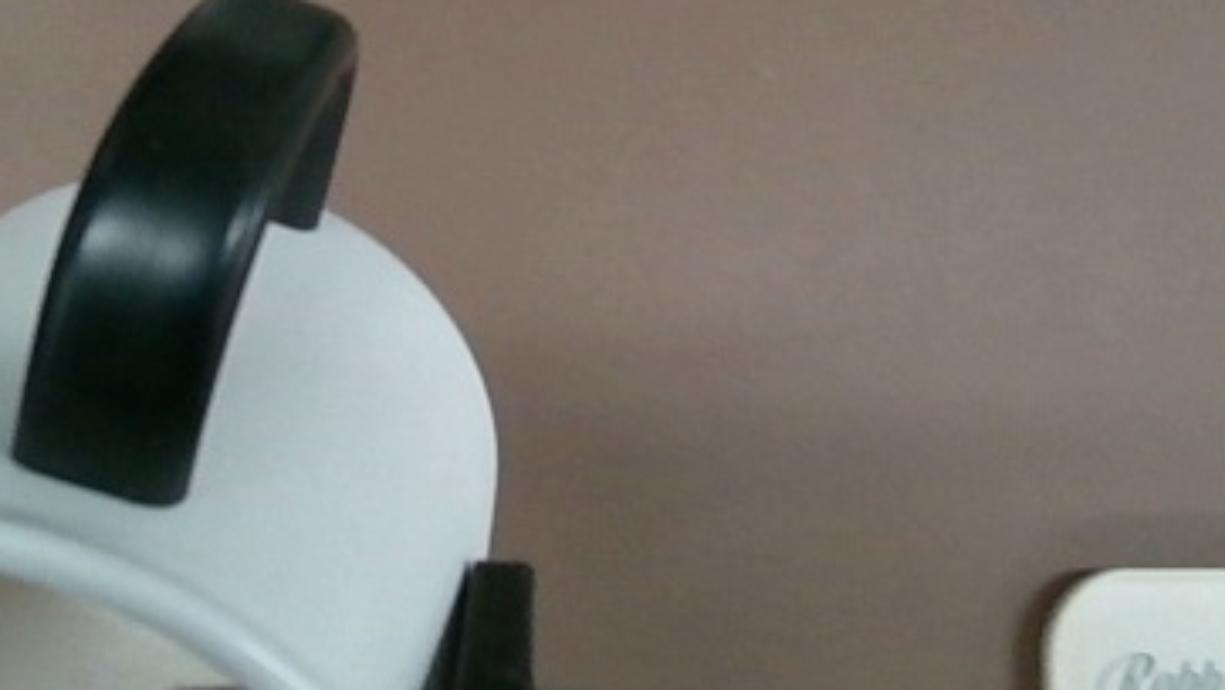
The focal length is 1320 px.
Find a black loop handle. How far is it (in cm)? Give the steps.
Location: (181, 235)
Opposite edges: (79, 196), (253, 271)
Apparent span = sqrt((253 - 79)^2 + (271 - 196)^2) = 189 px
Actual span: about 1.6 cm
Distance = focal length * actual span / apparent span = 1320 * 1.6 / 189 = 11.2 cm
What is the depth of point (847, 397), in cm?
51.7
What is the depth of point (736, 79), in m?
0.524
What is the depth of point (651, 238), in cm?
50.7
